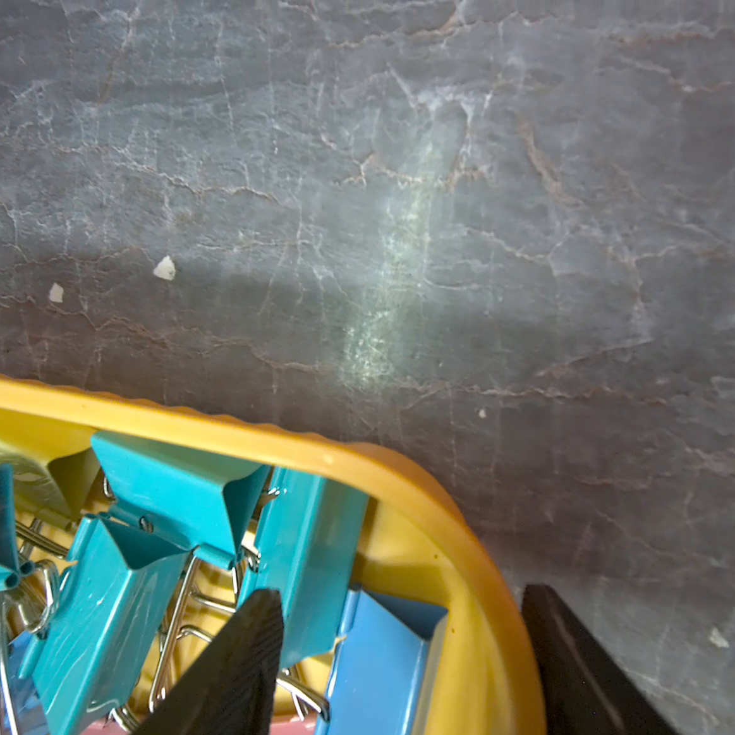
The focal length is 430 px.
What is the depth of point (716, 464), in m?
0.134
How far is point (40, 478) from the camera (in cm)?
13.9
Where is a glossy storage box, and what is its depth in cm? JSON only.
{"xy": [422, 559], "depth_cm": 14.0}
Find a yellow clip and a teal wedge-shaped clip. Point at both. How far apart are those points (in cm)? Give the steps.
Yellow clip: pixel (43, 446), depth ≈ 14.0 cm
Teal wedge-shaped clip: pixel (190, 493), depth ≈ 12.6 cm
Gap across the image ≈ 5.6 cm
Depth gap = 14.0 − 12.6 = 1.4 cm
Total distance = √(gap across the image² + depth gap²) = √(5.6² + 1.4²) = 5.8 cm
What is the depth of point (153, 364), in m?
0.165
